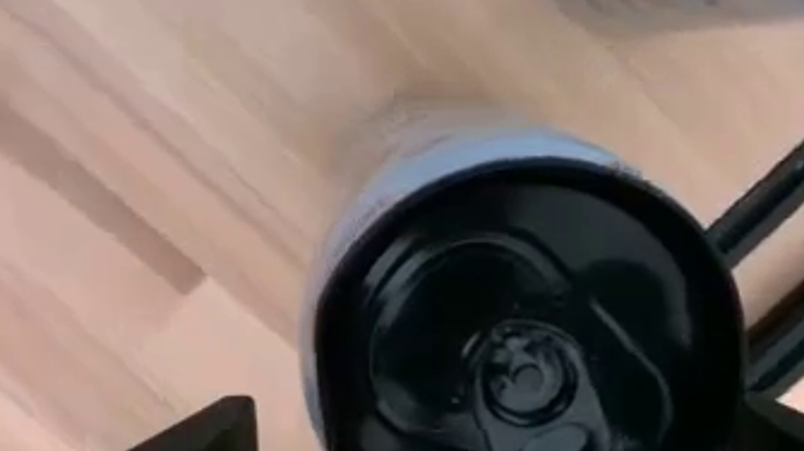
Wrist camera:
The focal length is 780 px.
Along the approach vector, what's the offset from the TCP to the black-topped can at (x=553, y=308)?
0.006 m
